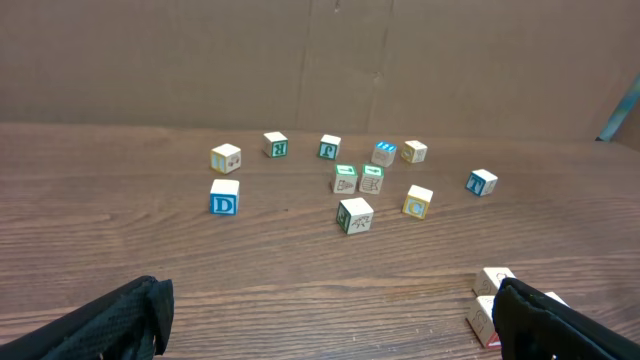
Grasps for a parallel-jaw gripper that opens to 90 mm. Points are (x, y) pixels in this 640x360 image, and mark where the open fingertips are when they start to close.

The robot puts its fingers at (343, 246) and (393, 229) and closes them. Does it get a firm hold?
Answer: No

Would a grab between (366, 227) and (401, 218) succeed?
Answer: No

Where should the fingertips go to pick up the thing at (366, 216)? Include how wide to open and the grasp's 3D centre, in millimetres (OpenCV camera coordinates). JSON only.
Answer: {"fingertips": [[325, 226], [378, 217]], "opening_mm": 74, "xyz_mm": [39, 49, 395]}

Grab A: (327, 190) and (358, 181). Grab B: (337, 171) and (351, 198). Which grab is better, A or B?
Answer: B

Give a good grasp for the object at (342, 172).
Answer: [[325, 171], [347, 198]]

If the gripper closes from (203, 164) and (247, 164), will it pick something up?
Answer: Yes

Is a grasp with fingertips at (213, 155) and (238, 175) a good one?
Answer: Yes

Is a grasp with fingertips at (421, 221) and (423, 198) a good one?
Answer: Yes

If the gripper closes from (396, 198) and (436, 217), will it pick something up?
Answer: Yes

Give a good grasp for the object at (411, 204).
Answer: [[398, 200], [433, 214]]

